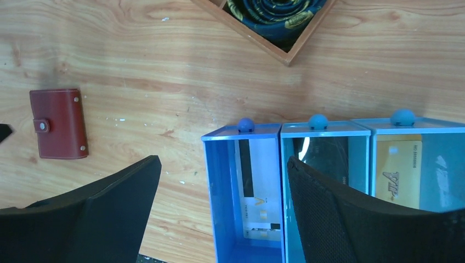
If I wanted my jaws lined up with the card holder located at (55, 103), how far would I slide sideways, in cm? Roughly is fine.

25 centimeters left

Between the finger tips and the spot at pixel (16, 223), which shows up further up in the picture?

the finger tips

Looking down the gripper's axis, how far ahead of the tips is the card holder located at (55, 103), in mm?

approximately 167 millimeters

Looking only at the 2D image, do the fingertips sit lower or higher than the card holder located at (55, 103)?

lower

